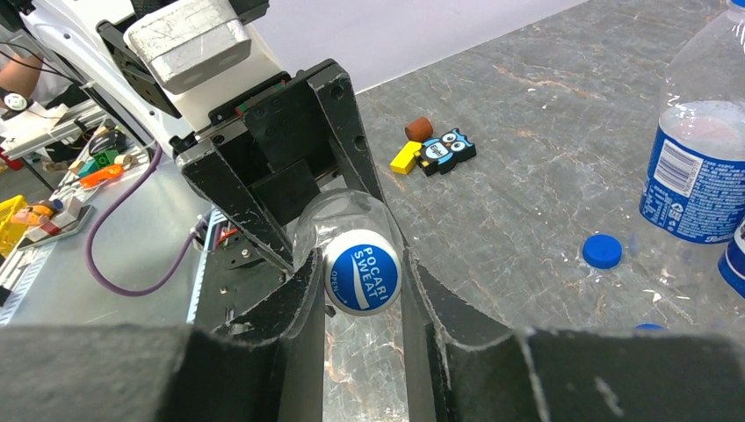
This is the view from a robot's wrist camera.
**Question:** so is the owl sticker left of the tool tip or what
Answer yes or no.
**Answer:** No.

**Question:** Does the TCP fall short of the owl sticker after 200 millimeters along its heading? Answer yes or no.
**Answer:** Yes.

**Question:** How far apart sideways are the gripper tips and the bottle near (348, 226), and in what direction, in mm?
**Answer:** 8 millimeters to the left.

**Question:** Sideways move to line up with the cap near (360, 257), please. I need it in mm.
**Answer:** 2 millimeters to the left.

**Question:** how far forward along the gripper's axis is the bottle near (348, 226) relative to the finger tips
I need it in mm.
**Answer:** 18 millimeters.

